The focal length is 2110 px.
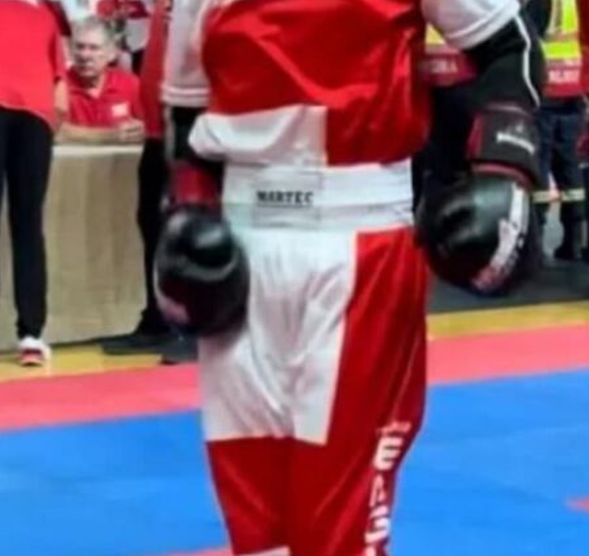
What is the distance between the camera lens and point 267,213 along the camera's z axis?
325 centimetres

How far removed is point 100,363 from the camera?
30.4 feet

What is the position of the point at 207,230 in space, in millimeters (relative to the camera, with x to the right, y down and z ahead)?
(-133, -72, 3213)

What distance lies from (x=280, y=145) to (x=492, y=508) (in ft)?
11.5

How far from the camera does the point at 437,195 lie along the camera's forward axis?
3319 millimetres

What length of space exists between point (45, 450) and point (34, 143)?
1.94 metres

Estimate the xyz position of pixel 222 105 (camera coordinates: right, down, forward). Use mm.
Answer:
(-112, -269, 3303)

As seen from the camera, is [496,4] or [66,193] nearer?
[496,4]

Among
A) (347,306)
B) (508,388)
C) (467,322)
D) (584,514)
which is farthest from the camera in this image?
(467,322)

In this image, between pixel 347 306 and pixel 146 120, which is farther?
pixel 146 120

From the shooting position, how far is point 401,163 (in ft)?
10.8

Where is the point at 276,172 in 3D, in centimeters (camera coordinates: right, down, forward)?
(-3, -16, 324)

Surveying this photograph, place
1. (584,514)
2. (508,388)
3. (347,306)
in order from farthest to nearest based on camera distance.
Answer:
(508,388), (584,514), (347,306)

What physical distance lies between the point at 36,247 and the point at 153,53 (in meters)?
1.12

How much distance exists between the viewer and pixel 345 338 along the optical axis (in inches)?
125

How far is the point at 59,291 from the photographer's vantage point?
32.1 ft

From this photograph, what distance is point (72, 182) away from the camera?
9.75 m

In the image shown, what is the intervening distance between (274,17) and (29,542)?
10.7ft

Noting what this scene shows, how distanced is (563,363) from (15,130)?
2.53 metres

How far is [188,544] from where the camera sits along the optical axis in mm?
6160

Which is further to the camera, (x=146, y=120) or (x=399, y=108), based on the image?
(x=146, y=120)

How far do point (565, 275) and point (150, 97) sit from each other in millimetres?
3540

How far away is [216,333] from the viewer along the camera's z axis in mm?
3253
